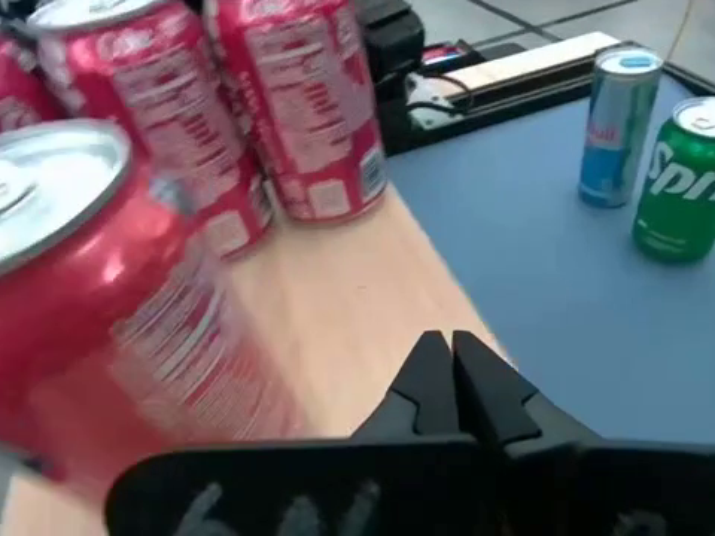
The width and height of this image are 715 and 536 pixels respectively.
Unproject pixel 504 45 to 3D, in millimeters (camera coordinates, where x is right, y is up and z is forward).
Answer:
(886, 1344, 2846)

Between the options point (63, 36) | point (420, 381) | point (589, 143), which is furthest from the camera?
point (589, 143)

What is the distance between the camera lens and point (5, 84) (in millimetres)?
190

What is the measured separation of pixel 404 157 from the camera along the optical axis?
1.894 feet

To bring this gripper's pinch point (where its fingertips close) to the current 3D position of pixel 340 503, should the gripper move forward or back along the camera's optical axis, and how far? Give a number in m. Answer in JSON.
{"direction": "back", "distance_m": 0.070}

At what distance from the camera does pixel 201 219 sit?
0.775ft

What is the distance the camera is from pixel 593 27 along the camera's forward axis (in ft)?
9.605

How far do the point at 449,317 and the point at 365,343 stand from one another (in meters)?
0.038

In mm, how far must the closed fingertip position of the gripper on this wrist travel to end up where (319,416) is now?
94

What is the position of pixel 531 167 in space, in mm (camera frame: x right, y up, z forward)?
(192, 111, 520)

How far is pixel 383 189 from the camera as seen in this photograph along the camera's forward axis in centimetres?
27.0

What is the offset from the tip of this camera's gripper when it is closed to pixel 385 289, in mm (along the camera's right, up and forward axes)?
(-8, 9, 121)

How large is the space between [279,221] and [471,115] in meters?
0.396

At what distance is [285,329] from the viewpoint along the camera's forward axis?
0.727 ft

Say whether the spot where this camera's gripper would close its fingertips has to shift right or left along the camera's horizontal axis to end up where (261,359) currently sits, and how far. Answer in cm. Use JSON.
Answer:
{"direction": "left", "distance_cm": 4.8}

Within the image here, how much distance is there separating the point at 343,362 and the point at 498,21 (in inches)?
139.74

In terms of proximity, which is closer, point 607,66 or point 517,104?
point 607,66

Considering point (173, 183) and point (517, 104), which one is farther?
point (517, 104)

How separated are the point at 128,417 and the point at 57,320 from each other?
2.7 cm

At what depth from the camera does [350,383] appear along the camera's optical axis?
19.4cm

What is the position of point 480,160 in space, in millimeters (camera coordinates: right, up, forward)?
(142, 124, 547)

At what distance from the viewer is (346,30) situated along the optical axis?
20.6 cm

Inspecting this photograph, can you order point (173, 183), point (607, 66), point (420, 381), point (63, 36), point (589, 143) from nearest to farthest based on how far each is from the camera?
point (420, 381) < point (173, 183) < point (63, 36) < point (607, 66) < point (589, 143)

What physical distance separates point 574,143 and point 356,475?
0.582m

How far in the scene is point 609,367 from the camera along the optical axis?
0.329 meters

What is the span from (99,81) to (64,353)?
139 millimetres

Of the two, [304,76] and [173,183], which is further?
[304,76]
